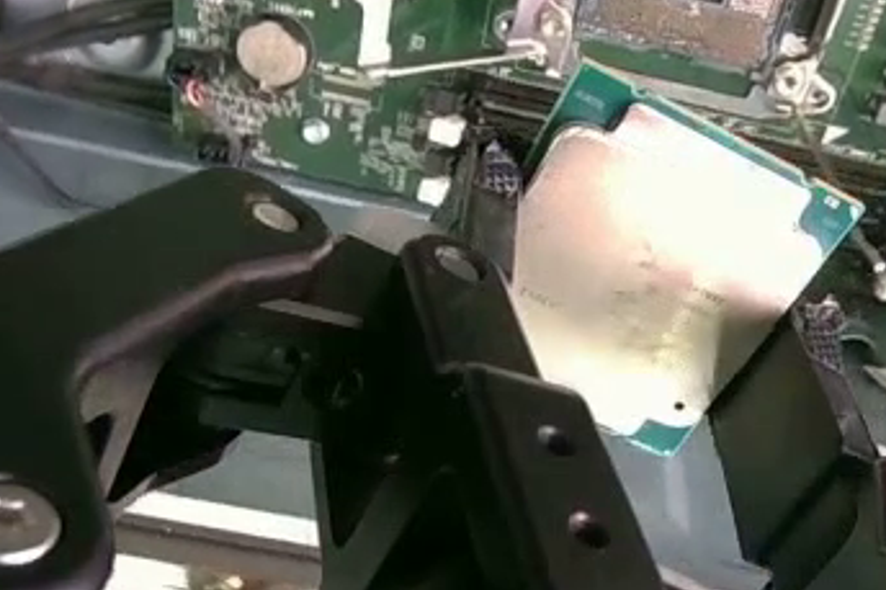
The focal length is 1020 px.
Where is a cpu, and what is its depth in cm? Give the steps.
Location: (676, 269)
Edge pixels: (518, 199), (765, 333)
Apparent size = sqrt((765 - 518)^2 + (333 - 199)^2) = 281 px
True size ≈ 4.3 cm
Distance from the camera = focal length * true size / apparent size = 1020 * 4.3 / 281 = 15.6 cm
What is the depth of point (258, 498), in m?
0.20
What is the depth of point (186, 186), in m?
0.10
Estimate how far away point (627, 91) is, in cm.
14.0
